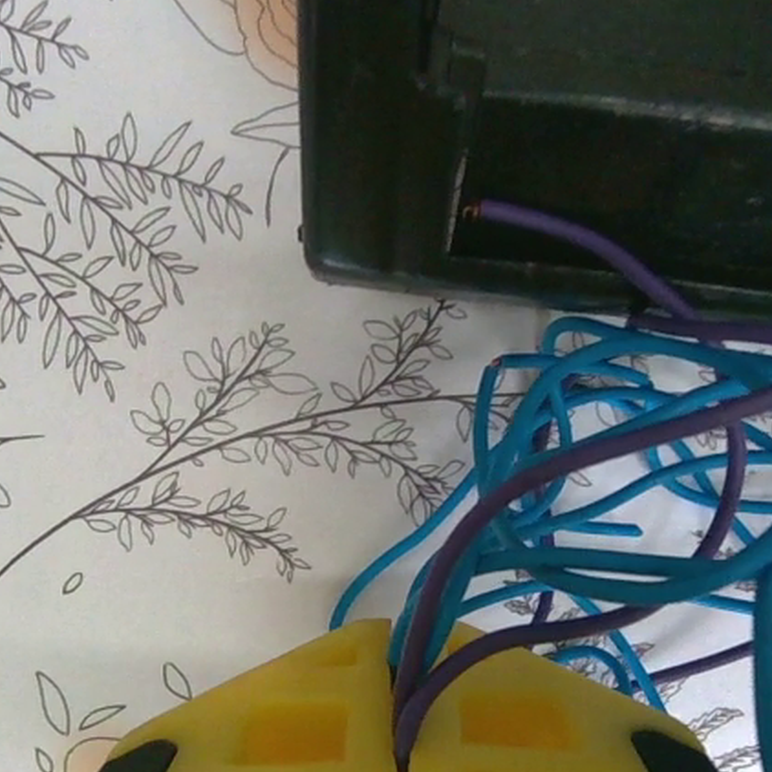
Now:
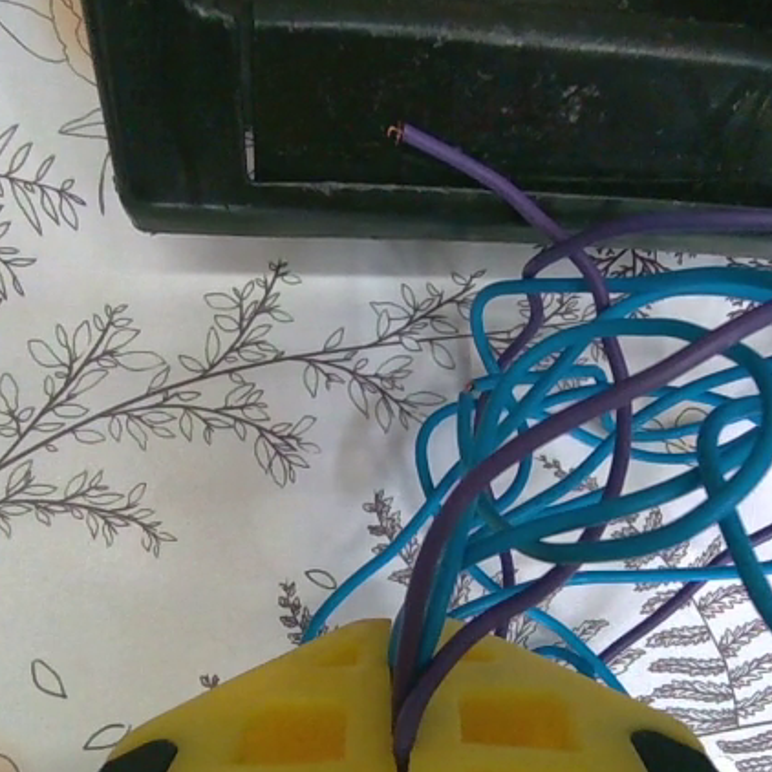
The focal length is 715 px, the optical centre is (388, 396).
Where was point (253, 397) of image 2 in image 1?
[402, 435]
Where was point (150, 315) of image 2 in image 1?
[307, 337]
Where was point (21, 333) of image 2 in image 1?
[177, 343]
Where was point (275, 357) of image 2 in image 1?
[429, 395]
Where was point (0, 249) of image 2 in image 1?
[164, 254]
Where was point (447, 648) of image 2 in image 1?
on the gripper
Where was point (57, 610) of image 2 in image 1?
[191, 619]
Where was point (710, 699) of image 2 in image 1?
out of view
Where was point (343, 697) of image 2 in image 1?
on the gripper
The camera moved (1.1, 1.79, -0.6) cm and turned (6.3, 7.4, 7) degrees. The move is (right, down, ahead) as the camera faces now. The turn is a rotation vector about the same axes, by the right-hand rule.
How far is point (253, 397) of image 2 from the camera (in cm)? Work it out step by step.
Same point in image 1: (402, 435)
Lens distortion: small
Corrected for the turn = (402, 435) rotated by (-6.3, -7.4, -7) degrees = (319, 519)
Shift in y = 519 - 397 = 122 px
Pixels from centre = 519 - 396 = 123 px
Depth = (focal length * move down - pixels from centre * move ahead) / shift = (715 * 1.79 - 123 * (-0.6)) / 122 = (1279.85 - (-73.8)) / 122 = 1353.65 / 122 = 11.1 cm
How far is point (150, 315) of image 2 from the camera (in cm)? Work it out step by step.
Same point in image 1: (307, 337)
Lens distortion: small
Corrected for the turn = (307, 337) rotated by (-6.3, -7.4, -7) degrees = (210, 431)
Shift in y = 431 - 315 = 116 px
Pixels from centre = 431 - 396 = 35 px
Depth = (focal length * move down - pixels from centre * move ahead) / shift = (715 * 1.79 - 35 * (-0.6)) / 116 = (1279.85 - (-21)) / 116 = 1300.85 / 116 = 11.2 cm
